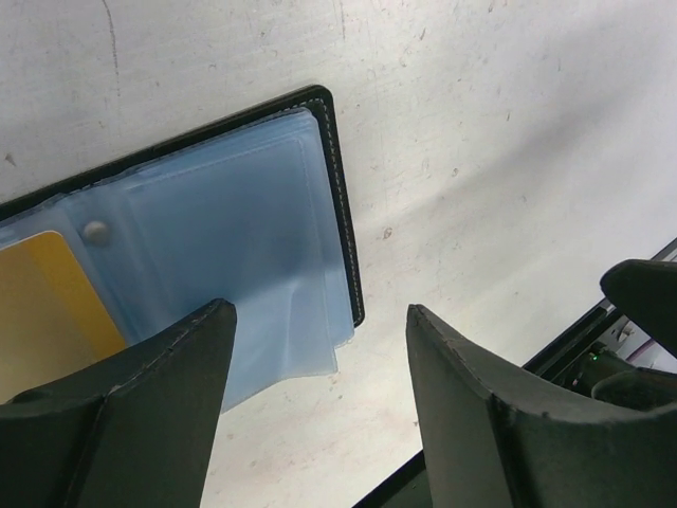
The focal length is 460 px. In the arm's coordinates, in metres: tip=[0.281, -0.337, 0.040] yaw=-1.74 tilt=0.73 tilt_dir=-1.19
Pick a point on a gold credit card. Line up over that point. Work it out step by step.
Gold credit card: pixel (7, 314)
Spot straight below the gripper: (290, 288)
Gap right in the image ~ -0.079 m
Gap up in the image ~ 0.022 m (measured in the arm's xy plane; from this camera angle, the point appears below the landing spot)
Image right, in the arm's axes = (cos(yaw), sin(yaw)) = (cos(-1.74), sin(-1.74)) = (-0.168, -0.986)
Image up, in the arm's axes = (-sin(yaw), cos(yaw)) = (0.986, -0.168)
Move = gap right * image right + gap up * image up = -0.079 * (-0.168, -0.986) + 0.022 * (0.986, -0.168) = (0.035, 0.074) m
New position = tip + move = (0.281, -0.337) + (0.035, 0.074) = (0.316, -0.263) m
Distance to move = sqrt(0.035**2 + 0.074**2) = 0.082 m
Lined up to begin with (within 0.02 m)? 0.082 >= 0.02, so no
